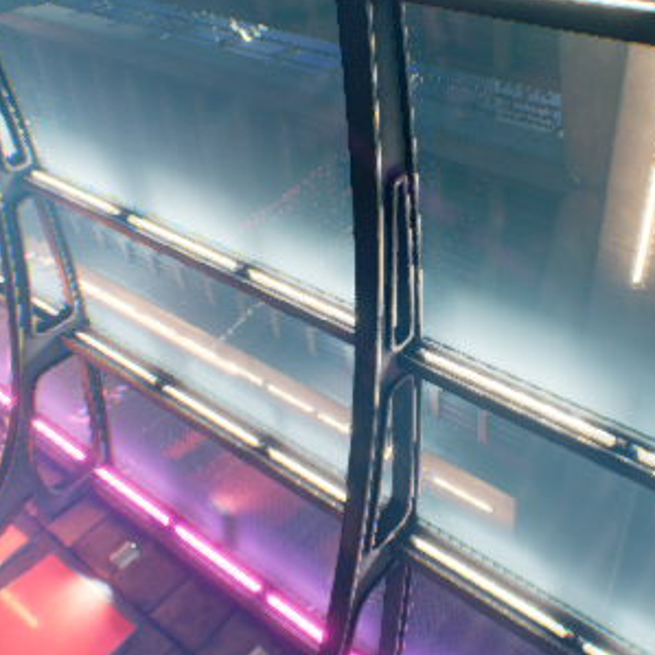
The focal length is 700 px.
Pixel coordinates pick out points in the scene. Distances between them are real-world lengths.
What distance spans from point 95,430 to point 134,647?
157 inches

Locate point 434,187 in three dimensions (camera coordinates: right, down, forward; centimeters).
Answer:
(276, -348, 1716)

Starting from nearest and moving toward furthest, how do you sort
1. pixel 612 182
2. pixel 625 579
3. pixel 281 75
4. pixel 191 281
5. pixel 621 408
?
pixel 612 182
pixel 621 408
pixel 625 579
pixel 281 75
pixel 191 281

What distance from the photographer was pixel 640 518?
49.1 ft

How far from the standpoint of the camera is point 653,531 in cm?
1490

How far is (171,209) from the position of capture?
23753 millimetres

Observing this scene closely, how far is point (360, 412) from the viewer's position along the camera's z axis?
287 inches

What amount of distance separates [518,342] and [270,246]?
8189mm

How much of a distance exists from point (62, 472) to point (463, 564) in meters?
10.4

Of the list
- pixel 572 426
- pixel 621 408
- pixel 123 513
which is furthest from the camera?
pixel 123 513

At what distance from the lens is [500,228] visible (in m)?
16.7

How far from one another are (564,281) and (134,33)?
19431 mm

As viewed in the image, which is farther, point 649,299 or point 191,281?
point 191,281

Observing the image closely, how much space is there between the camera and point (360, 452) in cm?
751

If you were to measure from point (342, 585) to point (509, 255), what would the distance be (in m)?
10.8

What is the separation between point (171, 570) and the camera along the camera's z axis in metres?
13.6

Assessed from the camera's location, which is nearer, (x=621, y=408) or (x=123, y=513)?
(x=621, y=408)

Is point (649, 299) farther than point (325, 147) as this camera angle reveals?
No

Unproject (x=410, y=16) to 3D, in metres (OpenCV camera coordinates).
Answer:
(1.95, -6.95, 15.49)

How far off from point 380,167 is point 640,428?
31.4ft

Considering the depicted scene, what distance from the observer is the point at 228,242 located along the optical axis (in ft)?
73.6

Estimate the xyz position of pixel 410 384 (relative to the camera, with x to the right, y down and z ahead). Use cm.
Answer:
(95, 62, 754)

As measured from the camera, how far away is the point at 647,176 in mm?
10011
